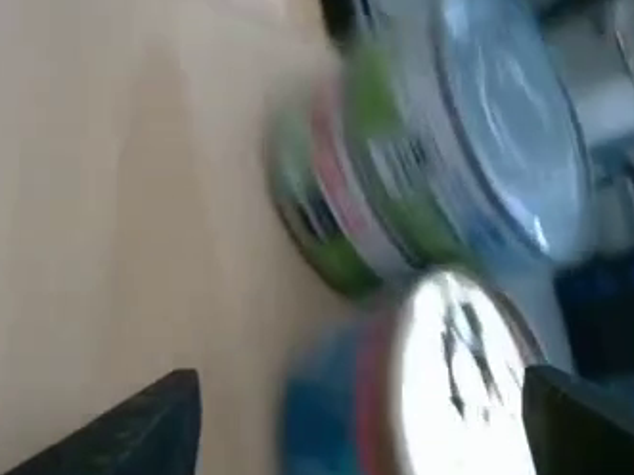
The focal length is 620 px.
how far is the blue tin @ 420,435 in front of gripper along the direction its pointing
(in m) 0.015m.
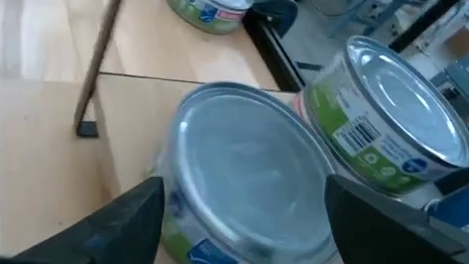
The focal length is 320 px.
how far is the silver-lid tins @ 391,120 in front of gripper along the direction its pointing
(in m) 0.040m.
